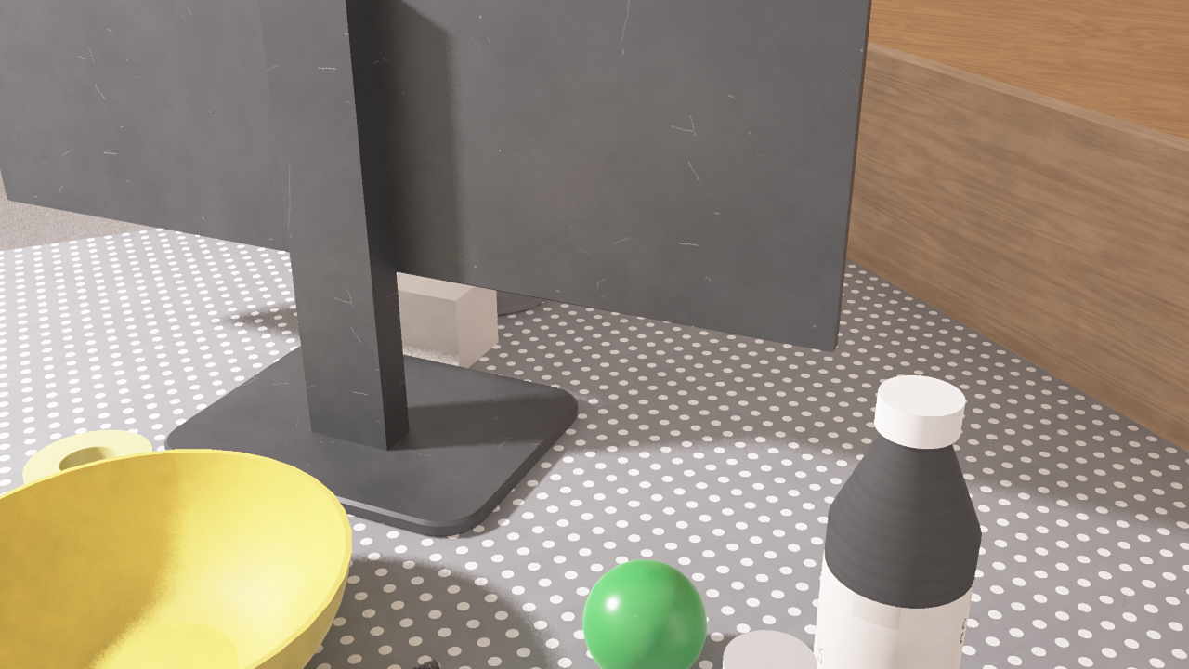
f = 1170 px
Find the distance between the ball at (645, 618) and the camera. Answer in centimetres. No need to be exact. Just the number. 50
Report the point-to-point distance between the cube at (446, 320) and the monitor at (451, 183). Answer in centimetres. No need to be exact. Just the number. 18
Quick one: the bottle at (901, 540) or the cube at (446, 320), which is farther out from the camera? cube
